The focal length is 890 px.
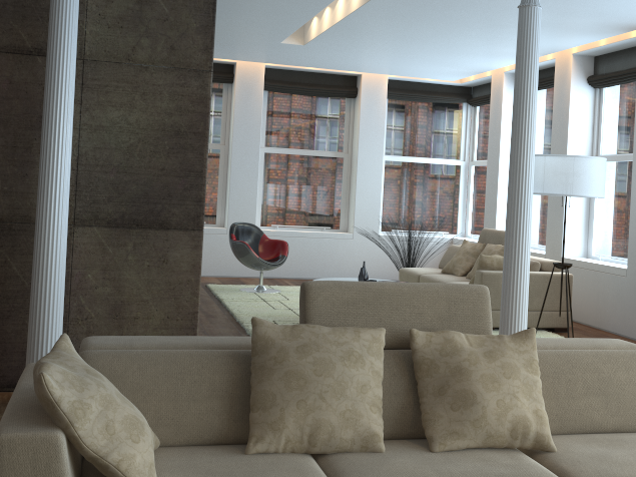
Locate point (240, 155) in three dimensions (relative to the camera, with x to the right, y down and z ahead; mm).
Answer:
(-1073, -1160, 12486)

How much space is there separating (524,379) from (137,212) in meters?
2.99

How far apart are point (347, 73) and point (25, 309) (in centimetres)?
815

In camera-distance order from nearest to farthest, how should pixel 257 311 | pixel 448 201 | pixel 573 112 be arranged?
pixel 257 311
pixel 573 112
pixel 448 201

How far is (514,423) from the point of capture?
3245 millimetres

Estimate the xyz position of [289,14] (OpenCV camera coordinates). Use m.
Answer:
(-0.28, -2.20, 8.66)

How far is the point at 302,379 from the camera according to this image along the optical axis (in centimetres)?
316

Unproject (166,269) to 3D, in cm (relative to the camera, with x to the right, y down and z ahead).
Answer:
(-94, 19, 564)

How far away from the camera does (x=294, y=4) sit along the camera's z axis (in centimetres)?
816

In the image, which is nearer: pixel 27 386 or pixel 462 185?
pixel 27 386

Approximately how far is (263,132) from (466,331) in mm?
9629

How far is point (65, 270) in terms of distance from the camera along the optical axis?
18.1ft

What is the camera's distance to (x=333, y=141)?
13.1 m

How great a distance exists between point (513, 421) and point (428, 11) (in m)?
5.56

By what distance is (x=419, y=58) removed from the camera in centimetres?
1093

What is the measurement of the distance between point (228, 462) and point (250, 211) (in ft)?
31.7

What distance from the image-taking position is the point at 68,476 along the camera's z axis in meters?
2.59

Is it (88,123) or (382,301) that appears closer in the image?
(382,301)

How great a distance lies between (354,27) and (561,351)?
6.12m

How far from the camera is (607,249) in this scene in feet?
31.6

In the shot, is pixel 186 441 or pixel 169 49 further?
pixel 169 49

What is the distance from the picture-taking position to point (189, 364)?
326 centimetres

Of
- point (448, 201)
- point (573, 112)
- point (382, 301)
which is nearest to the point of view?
point (382, 301)
